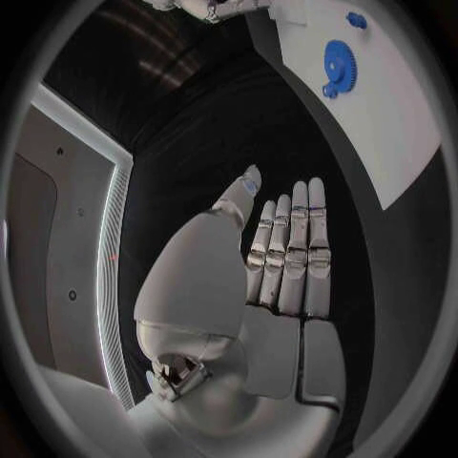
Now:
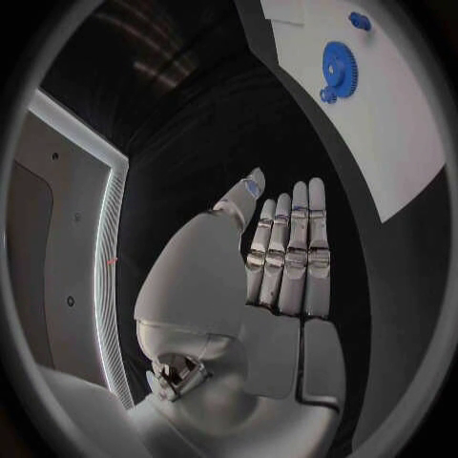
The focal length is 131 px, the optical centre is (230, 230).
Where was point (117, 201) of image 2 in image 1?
[121, 198]
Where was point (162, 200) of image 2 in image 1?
[166, 197]
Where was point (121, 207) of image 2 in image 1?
[125, 204]
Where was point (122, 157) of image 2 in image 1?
[127, 155]
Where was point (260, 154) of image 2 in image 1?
[264, 152]
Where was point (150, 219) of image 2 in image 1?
[154, 216]
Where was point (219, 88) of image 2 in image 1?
[224, 87]
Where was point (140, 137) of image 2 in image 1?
[145, 135]
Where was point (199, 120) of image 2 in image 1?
[204, 119]
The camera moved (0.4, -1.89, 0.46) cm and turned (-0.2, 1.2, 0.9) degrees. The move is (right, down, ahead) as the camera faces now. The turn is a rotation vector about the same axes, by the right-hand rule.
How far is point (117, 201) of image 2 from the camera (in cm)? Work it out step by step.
Match in image 1: (121, 198)
Lens distortion: too large to triangulate
Estimated depth ≈ 149.3 cm
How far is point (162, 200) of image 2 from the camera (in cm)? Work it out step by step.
Match in image 1: (166, 197)
Lens distortion: too large to triangulate
Estimated depth ≈ 103.2 cm
